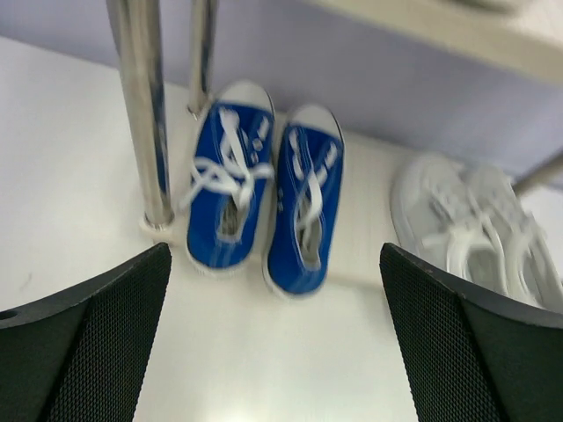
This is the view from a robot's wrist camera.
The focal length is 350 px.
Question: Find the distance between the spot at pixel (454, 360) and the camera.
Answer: Its depth is about 9.0 centimetres.

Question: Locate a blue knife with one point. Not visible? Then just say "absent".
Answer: absent

